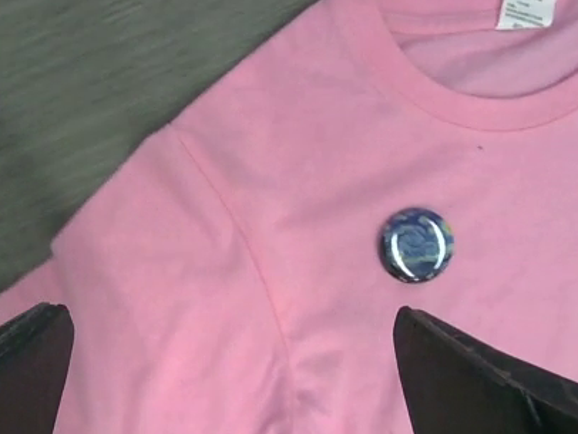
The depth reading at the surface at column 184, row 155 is 31.3 cm.
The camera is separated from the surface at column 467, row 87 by 33.5 cm.
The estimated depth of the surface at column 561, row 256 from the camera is 35.2 cm.
